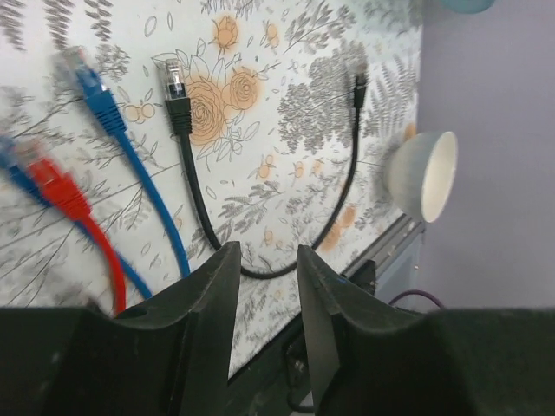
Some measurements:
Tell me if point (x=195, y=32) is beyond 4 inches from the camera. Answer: yes
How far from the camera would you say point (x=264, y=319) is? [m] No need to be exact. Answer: around 0.33 metres
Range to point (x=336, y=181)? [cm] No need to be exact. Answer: around 37 centimetres
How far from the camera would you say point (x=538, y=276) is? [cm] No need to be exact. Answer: around 53 centimetres
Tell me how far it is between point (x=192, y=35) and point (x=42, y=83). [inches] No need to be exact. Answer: around 4 inches
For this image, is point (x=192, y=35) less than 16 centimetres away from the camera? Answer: no
